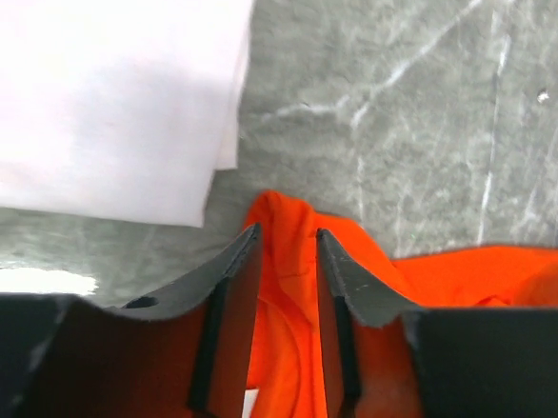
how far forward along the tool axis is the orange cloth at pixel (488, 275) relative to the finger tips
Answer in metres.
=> About 0.065 m along the axis.
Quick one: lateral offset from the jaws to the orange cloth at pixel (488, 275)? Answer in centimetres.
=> My estimate is 16.0 cm to the right.
